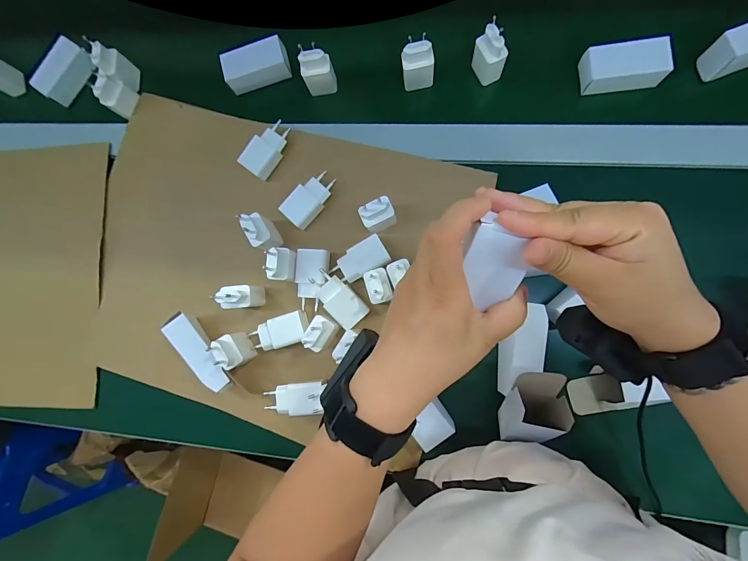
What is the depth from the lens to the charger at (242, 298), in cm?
43.7
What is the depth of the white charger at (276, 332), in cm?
45.0
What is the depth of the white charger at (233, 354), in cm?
43.1
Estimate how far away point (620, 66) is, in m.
0.415
